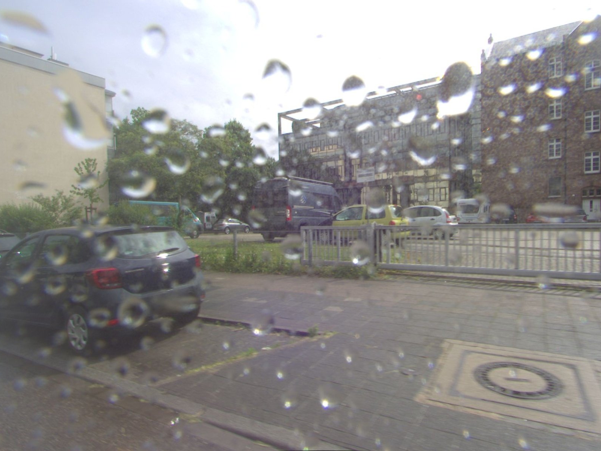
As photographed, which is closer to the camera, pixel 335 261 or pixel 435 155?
pixel 335 261

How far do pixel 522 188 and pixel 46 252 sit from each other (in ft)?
140

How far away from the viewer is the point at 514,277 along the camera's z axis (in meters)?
7.28

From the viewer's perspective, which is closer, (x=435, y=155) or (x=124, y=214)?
(x=124, y=214)

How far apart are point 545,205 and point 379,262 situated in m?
36.3

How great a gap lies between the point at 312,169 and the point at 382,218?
42.1 meters

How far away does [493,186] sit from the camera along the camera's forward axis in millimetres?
39538

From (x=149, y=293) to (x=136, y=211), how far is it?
41.9 feet

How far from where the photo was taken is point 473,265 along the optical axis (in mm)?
8789

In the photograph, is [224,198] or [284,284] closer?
[284,284]

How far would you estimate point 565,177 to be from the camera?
35.6m

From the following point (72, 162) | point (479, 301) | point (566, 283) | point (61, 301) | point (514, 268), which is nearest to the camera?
point (61, 301)

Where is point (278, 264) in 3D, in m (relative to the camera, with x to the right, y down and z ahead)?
(-0.55, 0.97, 9.71)

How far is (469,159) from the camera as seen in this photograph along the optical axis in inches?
1781

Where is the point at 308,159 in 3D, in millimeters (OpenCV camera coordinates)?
(1188, -9165, 53796)

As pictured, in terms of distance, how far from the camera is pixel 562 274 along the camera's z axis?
6.59 meters

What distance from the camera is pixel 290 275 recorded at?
9.17m

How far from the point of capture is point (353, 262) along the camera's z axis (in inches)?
358

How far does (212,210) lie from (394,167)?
26428 millimetres

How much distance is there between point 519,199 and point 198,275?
41.1 meters

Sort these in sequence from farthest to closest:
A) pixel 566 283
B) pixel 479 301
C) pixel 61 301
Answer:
pixel 566 283
pixel 479 301
pixel 61 301

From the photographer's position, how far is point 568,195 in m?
35.0

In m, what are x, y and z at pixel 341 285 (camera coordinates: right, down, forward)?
(0.85, 1.19, 7.56)
